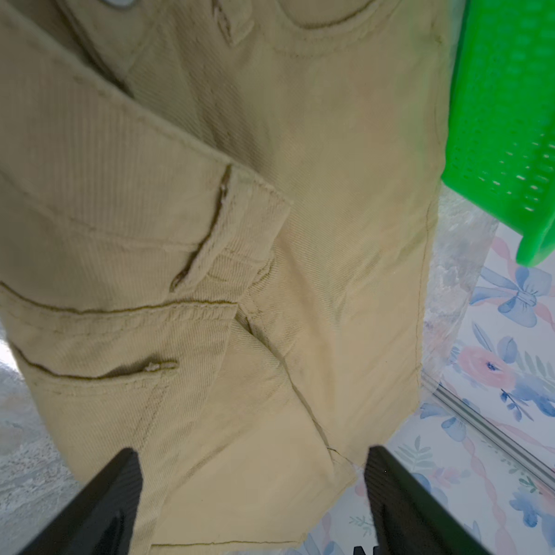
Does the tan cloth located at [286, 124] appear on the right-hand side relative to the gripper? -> Yes
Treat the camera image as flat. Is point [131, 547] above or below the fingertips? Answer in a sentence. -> In the camera image, point [131, 547] is below the fingertips.
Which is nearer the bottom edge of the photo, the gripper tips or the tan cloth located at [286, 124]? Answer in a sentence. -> The gripper tips are closer to the bottom edge than the tan cloth located at [286, 124].
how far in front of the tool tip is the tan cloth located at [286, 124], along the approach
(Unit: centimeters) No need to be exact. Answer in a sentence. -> The remaining forward travel before the fingers are even with the tan cloth located at [286, 124] is 11 centimeters.
